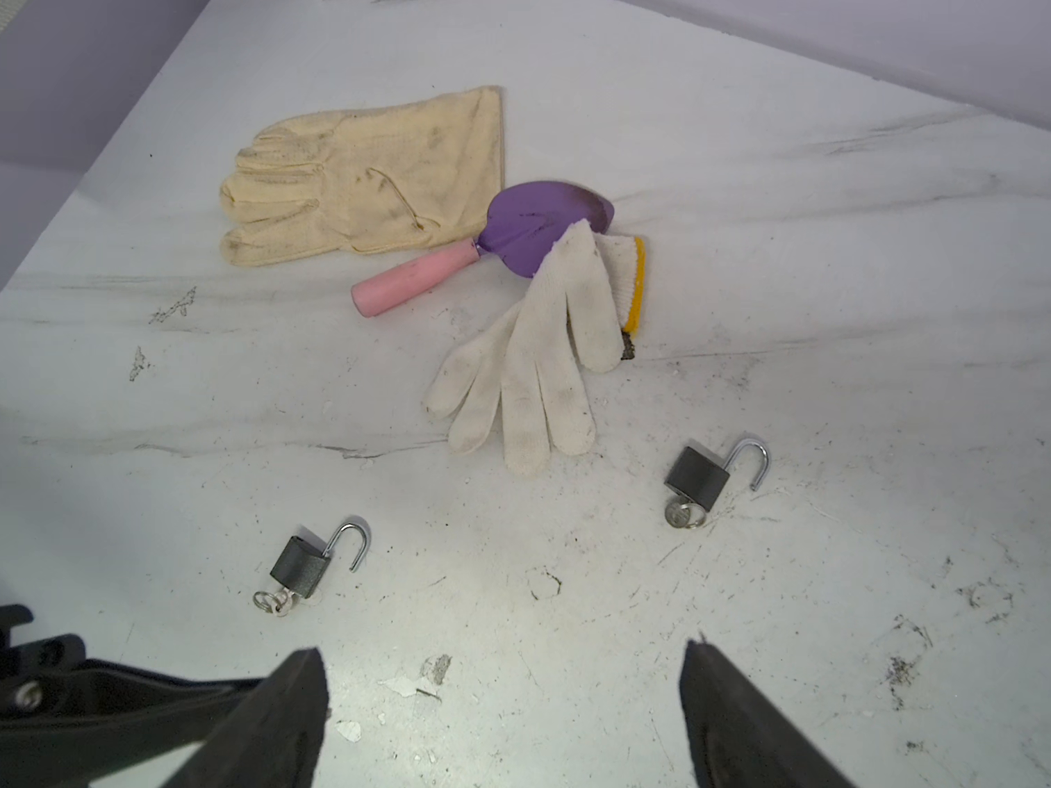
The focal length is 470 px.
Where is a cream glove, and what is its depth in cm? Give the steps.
Pixel: (367, 181)
Endpoints: (221, 204), (503, 160)
Size in pixels = √((503 - 221)² + (204 - 160)²) = 285 px
Physical size ≈ 24.7 cm
Depth = focal length · physical size / size in pixels = 470 · 24.7 / 285 = 40.7 cm
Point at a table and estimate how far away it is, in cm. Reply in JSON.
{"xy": [851, 289], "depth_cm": 33.2}
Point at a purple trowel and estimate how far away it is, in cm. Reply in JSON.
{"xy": [533, 224], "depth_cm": 34.7}
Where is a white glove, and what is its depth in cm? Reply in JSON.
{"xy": [533, 362], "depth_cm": 33.3}
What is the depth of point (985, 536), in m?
0.288
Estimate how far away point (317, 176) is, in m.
0.403
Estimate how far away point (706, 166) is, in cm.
36.8
